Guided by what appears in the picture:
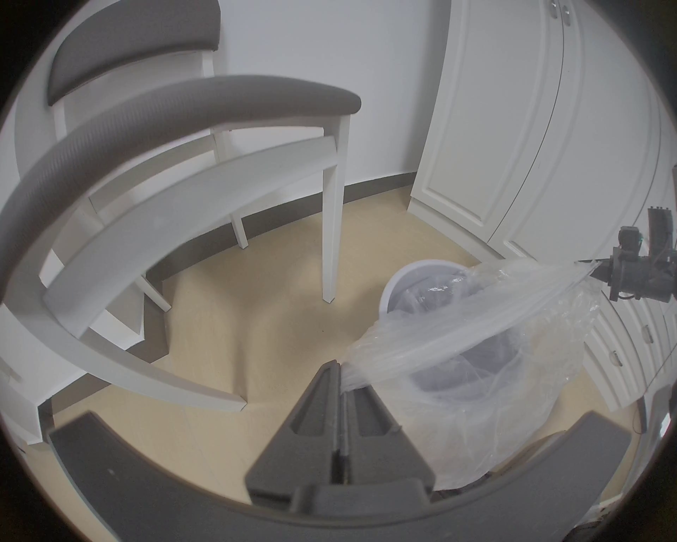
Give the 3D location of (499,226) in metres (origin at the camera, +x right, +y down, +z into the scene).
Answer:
(0.588, -0.166, 0.521)

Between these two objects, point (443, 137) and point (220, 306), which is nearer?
point (220, 306)

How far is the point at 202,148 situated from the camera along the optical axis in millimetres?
319

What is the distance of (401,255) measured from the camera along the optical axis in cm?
63.6

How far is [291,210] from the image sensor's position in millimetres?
686

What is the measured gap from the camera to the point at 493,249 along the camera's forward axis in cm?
57.1

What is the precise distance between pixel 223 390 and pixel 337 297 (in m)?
0.364

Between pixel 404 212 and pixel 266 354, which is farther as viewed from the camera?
pixel 404 212

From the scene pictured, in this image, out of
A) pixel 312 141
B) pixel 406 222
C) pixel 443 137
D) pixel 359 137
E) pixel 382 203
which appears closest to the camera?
pixel 312 141

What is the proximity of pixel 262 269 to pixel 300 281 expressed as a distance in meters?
0.134

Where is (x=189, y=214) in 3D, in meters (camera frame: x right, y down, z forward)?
(-0.104, -0.040, 0.103)

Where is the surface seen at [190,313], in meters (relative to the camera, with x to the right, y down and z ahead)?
(-0.419, 0.119, 0.423)

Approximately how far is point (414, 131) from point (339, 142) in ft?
3.078

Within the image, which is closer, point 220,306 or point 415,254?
point 220,306

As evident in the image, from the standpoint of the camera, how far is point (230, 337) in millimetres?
396

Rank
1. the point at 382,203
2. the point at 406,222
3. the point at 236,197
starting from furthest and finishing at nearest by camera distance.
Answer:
the point at 382,203 > the point at 406,222 > the point at 236,197

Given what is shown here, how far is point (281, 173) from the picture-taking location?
160 mm

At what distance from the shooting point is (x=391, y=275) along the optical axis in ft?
1.870

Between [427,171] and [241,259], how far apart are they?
801 mm

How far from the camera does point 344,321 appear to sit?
1.490 feet

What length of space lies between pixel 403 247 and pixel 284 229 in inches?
18.34

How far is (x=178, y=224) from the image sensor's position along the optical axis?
0.098 meters

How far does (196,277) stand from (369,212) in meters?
0.745
